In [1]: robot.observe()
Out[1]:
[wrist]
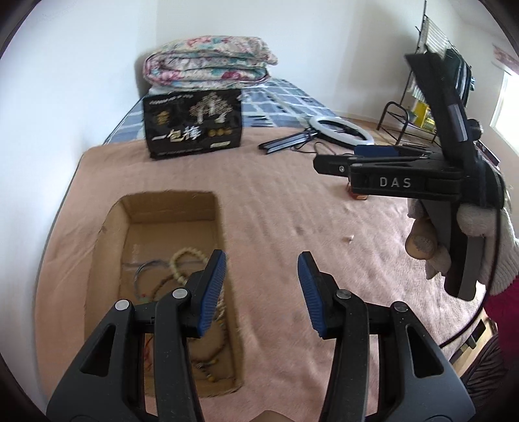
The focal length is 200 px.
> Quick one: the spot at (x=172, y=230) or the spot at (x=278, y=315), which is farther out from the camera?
The spot at (x=172, y=230).
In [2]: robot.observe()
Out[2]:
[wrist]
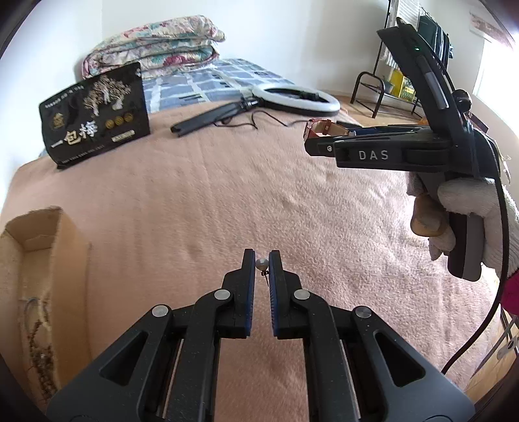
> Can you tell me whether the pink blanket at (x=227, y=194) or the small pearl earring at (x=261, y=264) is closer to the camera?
The small pearl earring.
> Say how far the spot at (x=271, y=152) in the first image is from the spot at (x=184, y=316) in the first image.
Approx. 0.468 metres.
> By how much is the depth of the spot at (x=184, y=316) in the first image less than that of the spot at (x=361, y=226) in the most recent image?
0.159 metres.
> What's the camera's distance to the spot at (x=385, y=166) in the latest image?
Approx. 0.108 metres.
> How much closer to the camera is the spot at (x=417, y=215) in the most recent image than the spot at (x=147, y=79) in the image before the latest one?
0.643 metres.
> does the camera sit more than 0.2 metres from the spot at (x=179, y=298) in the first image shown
No.
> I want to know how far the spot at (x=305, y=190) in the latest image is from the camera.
Approx. 0.261 metres.
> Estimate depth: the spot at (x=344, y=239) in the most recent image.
Approx. 0.212 metres.
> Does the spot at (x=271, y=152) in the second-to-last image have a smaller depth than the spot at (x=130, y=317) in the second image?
No.
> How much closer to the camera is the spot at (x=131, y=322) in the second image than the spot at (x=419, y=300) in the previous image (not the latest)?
0.114 metres.
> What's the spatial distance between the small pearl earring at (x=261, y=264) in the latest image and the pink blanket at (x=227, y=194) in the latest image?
Approx. 0.141 metres.
